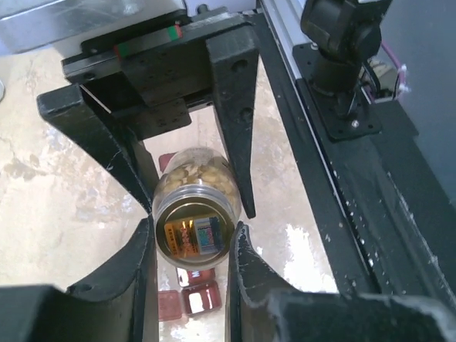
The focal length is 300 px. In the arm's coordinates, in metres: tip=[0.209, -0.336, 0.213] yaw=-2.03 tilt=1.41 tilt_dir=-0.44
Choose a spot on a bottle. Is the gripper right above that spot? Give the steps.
Bottle: at (197, 203)
Where the gripper would land: (197, 230)
Error right in the image ≈ 0.004 m
Error up in the image ≈ 0.006 m
Image right, in the arm's axes = (cos(yaw), sin(yaw)) = (cos(-2.03), sin(-2.03)) = (-0.443, -0.896)
Image up, in the arm's axes = (-sin(yaw), cos(yaw)) = (0.896, -0.443)
Move = error right × image right + error up × image up = 0.004 × (-0.443, -0.896) + 0.006 × (0.896, -0.443) = (0.004, -0.006) m
Target = tip + move = (0.209, -0.336) + (0.004, -0.006) = (0.213, -0.342) m
Length of the move = √(0.004² + (-0.006)²) = 0.007 m
Lined up (within 0.02 m)? 0.007 < 0.02, so yes
